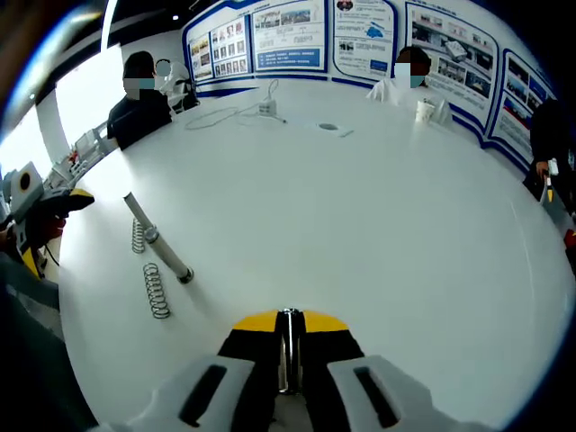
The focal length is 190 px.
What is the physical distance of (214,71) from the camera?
2.51m

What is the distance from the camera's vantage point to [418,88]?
706mm

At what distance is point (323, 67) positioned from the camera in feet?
5.25

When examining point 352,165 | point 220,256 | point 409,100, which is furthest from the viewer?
point 409,100

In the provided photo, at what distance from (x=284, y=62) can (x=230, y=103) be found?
1998mm

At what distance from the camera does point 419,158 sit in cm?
28.8

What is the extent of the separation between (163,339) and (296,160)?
10.48 inches

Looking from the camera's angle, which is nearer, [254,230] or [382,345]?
[382,345]

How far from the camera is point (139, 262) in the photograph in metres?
0.15

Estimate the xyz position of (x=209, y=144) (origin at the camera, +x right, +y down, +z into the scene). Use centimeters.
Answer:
(-16.1, -15.3, 32.7)

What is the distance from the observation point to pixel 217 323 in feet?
0.39

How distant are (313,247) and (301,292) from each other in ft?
0.14

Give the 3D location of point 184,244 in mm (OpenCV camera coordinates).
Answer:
(-105, 22, 167)

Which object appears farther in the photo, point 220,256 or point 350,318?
point 220,256

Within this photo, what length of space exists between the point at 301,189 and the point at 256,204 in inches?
2.18

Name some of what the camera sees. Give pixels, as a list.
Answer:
- thin metal pin (288, 355)

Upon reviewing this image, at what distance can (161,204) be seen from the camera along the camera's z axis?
0.21 metres

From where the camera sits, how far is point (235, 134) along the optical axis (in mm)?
350
